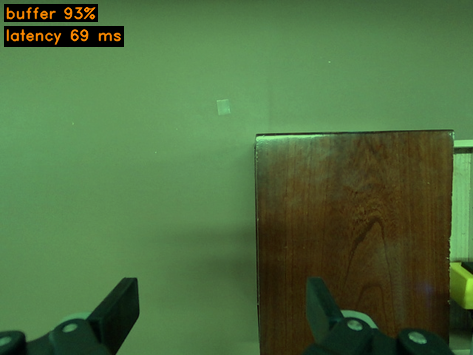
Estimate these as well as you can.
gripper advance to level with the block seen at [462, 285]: 25 centimetres
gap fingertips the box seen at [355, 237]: 27 centimetres
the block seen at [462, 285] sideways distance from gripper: right by 34 centimetres
